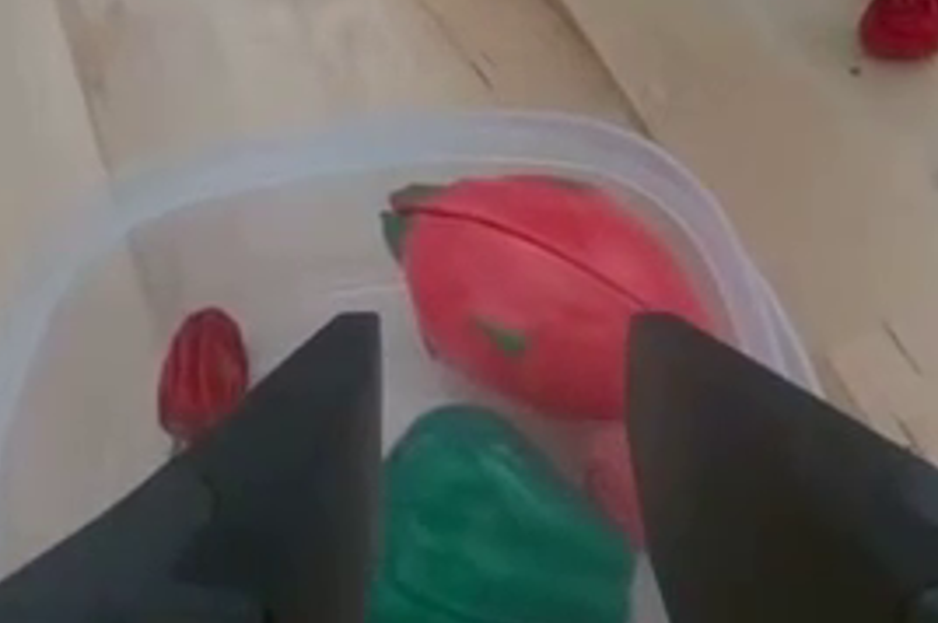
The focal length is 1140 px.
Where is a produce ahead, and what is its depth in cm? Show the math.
Pixel: (533, 264)
Edge pixels: (452, 361), (612, 200)
Apparent size = √((612 − 452)² + (361 − 200)²) = 227 px
Physical size ≈ 4.6 cm
Distance from the camera = focal length × physical size ÷ apparent size = 1140 × 4.6 ÷ 227 = 23.1 cm
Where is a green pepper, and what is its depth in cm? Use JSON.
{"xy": [509, 565], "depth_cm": 19.6}
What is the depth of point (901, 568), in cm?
6.1
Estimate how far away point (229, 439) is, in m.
0.077
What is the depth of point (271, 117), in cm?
32.0
